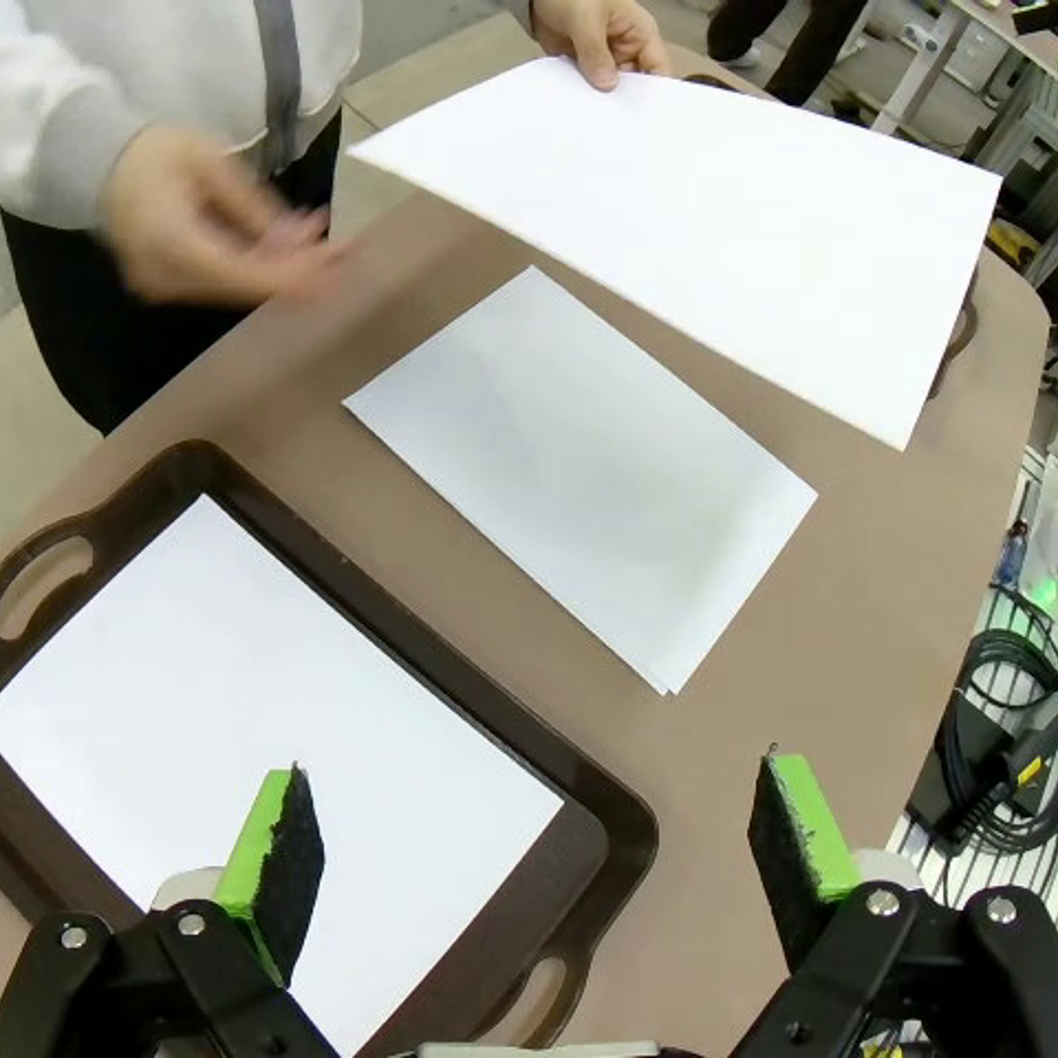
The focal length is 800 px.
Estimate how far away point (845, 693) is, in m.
0.526
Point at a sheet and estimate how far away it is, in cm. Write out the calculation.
Position in the image: (611, 483)
Edge pixels: (444, 329), (744, 599)
Size in pixels = sqrt((744 - 444)^2 + (599 - 329)^2) = 404 px
Real size ≈ 29.6 cm
Distance from the camera = focal length * real size / size in pixels = 800 * 29.6 / 404 = 58.6 cm
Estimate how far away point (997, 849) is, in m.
0.625
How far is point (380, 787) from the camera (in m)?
0.436
